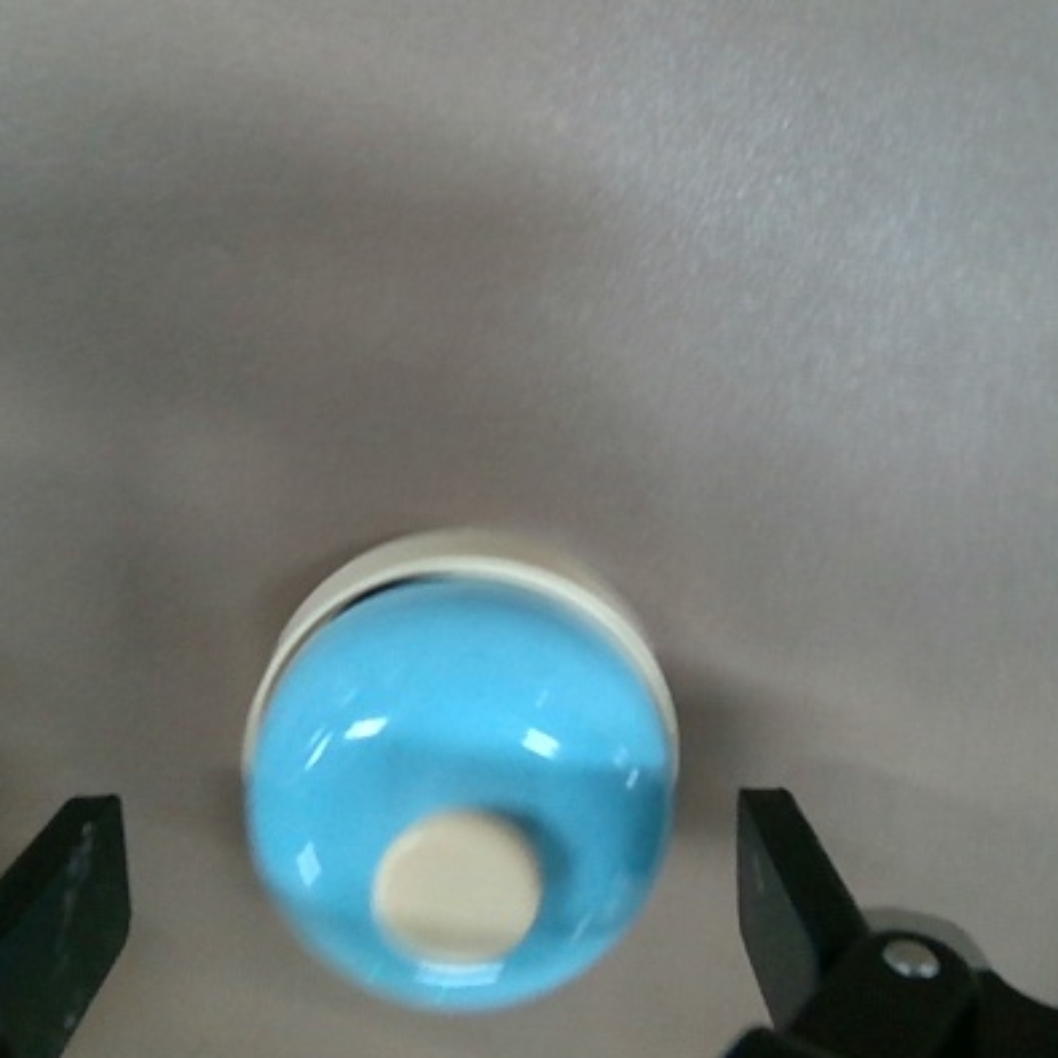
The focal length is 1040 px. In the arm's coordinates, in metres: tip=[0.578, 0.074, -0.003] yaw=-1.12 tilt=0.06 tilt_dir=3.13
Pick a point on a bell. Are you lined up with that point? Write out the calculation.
Bell: at (462, 810)
Going straight down, the gripper lands at: (431, 810)
Gap right in the picture ≈ 0.008 m
Gap up in the picture ≈ 0.023 m
Picture right, in the arm's axes = (cos(yaw), sin(yaw)) = (cos(-1.12), sin(-1.12)) = (0.436, -0.900)
Picture up, in the arm's axes = (-sin(yaw), cos(yaw)) = (0.900, 0.436)
Move = gap right * picture right + gap up * picture up = 0.008 * (0.436, -0.900) + 0.023 * (0.900, 0.436) = (0.024, 0.003) m
Target = tip + move = (0.578, 0.074) + (0.024, 0.003) = (0.602, 0.077) m
Distance to move = sqrt(0.024^2 + 0.003^2) = 0.024 m
Lined up (within 0.02 m)? 0.024 >= 0.02, so no
